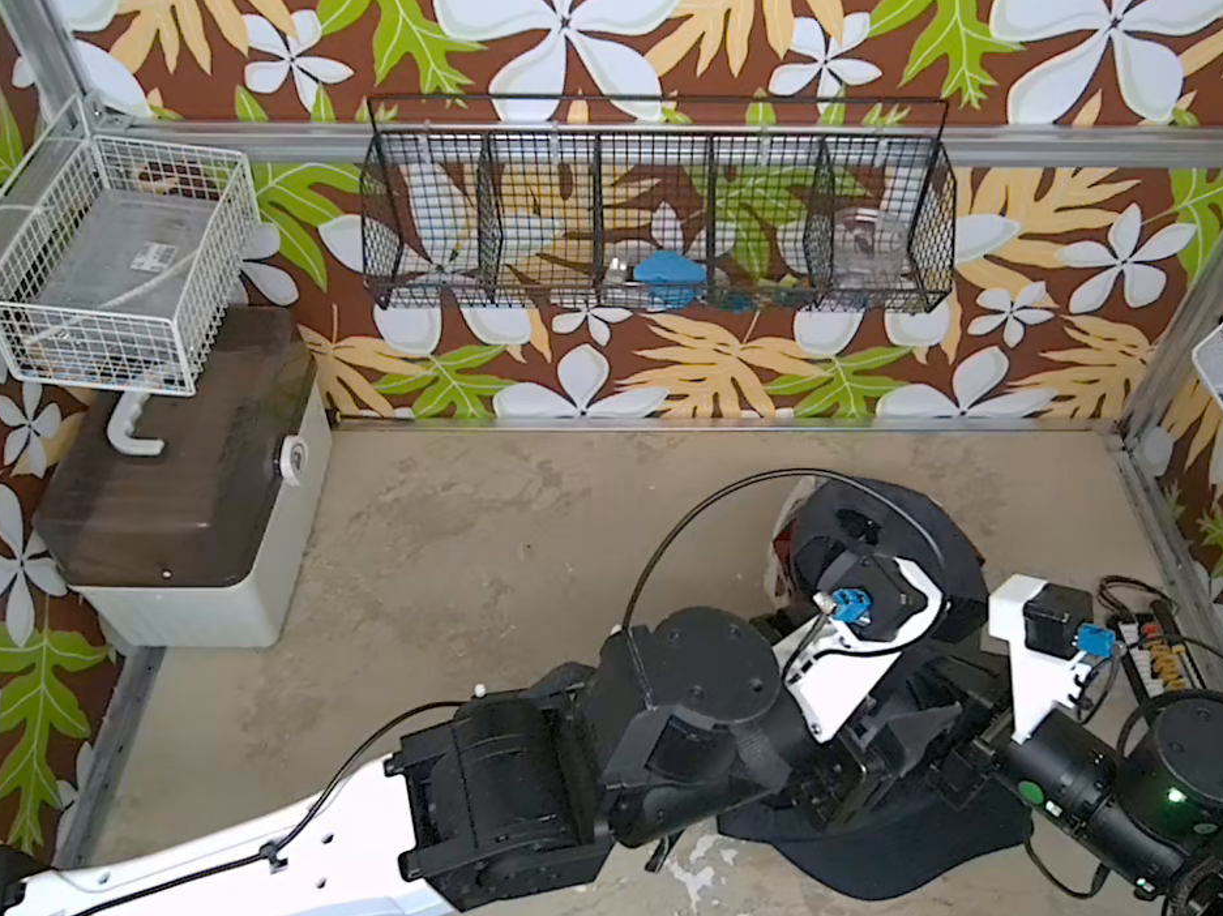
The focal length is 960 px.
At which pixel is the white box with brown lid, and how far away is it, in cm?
(172, 518), 93.6 cm
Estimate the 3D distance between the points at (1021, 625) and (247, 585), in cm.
70.5
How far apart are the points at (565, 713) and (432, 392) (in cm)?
86.4
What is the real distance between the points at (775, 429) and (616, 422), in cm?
21.0
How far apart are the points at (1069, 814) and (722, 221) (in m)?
0.69
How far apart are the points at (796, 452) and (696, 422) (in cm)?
14.4
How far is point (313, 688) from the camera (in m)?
1.00
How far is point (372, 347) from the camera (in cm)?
118.1
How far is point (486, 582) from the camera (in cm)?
108.1
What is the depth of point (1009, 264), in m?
1.09
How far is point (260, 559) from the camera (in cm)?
93.8
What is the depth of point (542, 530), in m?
1.14
